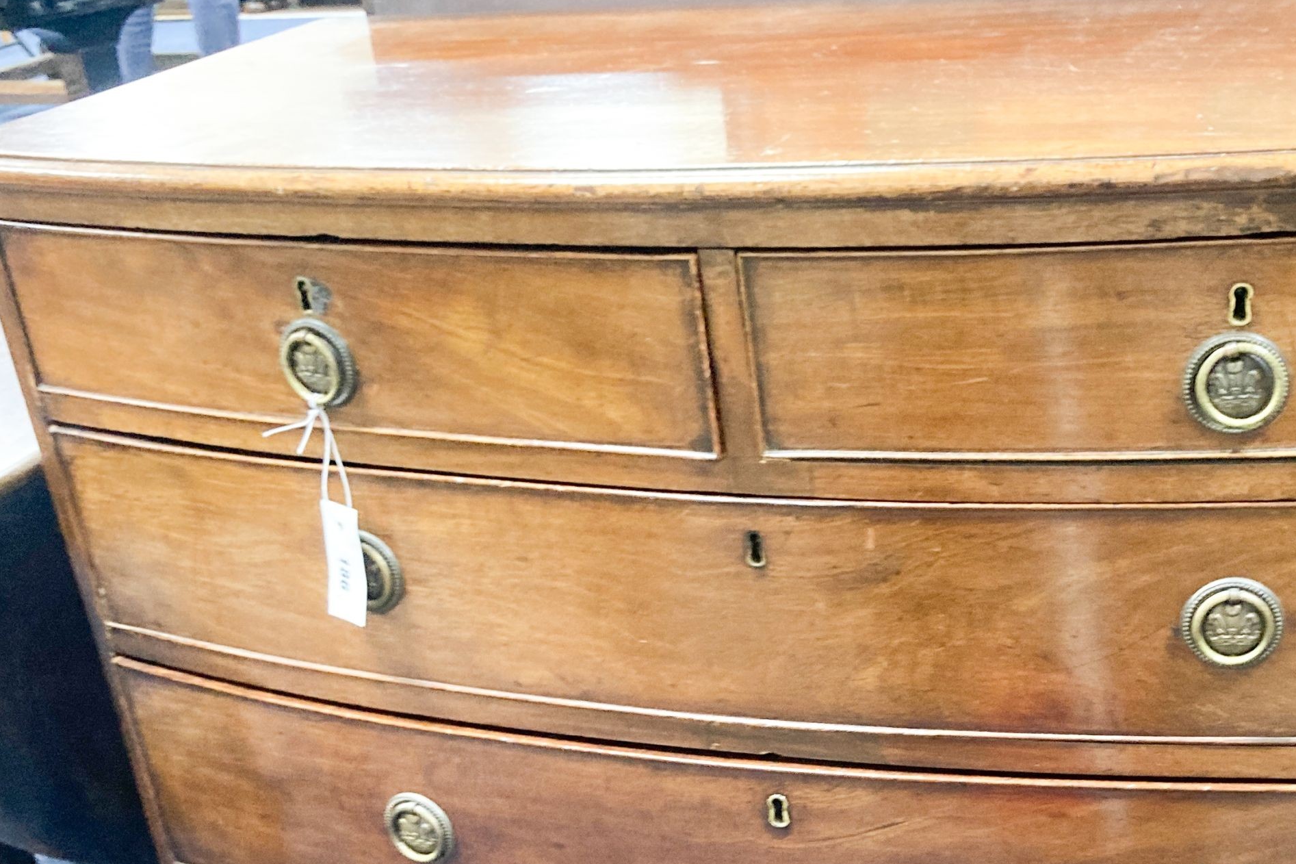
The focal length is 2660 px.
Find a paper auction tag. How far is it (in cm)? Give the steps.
Location: (336, 525)
Opposite edges: (311, 404), (356, 626)
Size in pixels = sqrt((356 - 311)^2 + (626 - 404)^2) = 227 px
Actual size ≈ 13.5 cm
Depth = focal length * actual size / size in pixels = 2660 * 13.5 / 227 = 158.2 cm
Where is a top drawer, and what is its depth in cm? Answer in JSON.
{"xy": [1294, 295], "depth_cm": 137.0}
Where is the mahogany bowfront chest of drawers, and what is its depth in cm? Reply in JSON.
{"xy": [976, 630], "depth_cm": 148.9}
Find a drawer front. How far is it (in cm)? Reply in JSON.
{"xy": [950, 599], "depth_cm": 148.3}
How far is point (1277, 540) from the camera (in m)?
1.43
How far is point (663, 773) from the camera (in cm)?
159.5
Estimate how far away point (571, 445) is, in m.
1.50
